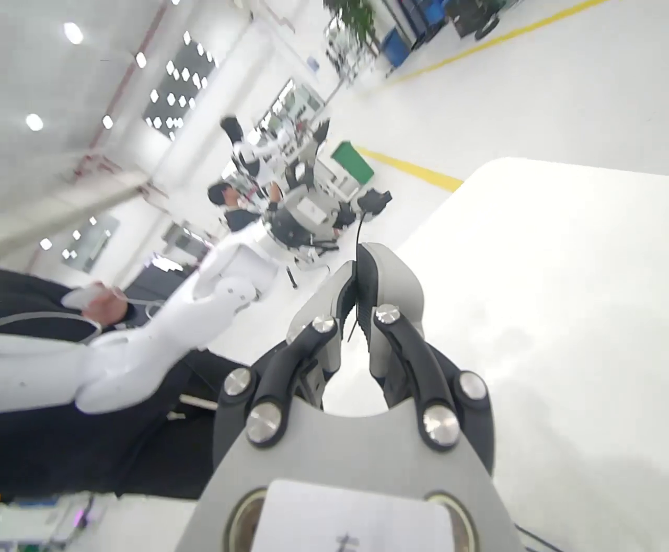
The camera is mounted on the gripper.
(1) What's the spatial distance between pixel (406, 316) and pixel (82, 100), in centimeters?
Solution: Around 759.5 centimeters.
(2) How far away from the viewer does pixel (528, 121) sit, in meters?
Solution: Looks like 1.403 meters.
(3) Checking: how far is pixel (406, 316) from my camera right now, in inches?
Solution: Approximately 3.9 inches.
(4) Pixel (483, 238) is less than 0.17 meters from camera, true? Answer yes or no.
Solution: no
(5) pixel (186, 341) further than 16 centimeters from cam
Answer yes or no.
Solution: yes
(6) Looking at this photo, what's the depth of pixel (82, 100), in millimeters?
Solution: Roughly 4514 millimeters from the viewpoint.
